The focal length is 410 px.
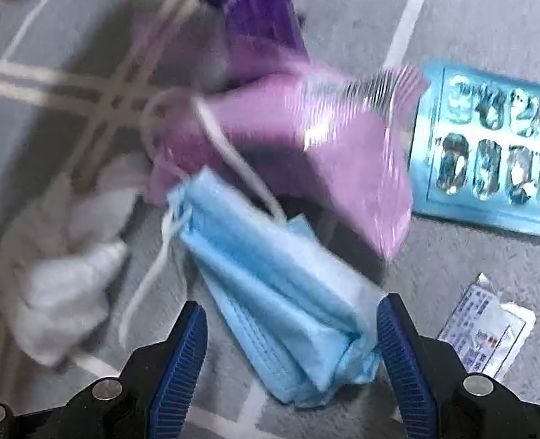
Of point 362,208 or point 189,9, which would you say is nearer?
point 362,208

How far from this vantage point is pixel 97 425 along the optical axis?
0.065 meters

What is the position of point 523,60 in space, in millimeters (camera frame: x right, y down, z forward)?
(116, -73, 153)

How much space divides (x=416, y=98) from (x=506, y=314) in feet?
0.256

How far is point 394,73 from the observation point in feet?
0.390

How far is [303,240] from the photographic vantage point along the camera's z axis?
0.405 ft

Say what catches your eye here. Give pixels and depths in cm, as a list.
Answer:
- crumpled white tissue [60, 274]: 14.0 cm
- bottle [257, 7]: 15.3 cm
- folded blue face mask [281, 287]: 12.1 cm
- small printed sachet [488, 327]: 11.8 cm
- pink plastic wrapper [314, 147]: 11.2 cm
- blue blister tray [528, 160]: 13.4 cm

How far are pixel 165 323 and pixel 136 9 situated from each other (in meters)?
0.176

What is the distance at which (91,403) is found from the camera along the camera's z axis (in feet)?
0.232

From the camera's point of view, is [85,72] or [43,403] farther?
[85,72]

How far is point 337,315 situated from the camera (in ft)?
0.374

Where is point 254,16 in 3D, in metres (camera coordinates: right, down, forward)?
(-0.007, -0.083, 0.154)

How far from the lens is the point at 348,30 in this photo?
17.6 centimetres

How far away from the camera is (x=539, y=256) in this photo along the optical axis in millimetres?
132

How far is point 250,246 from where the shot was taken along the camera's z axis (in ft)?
0.410

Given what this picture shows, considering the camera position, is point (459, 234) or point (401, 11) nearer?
point (459, 234)

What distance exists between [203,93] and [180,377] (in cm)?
13.3
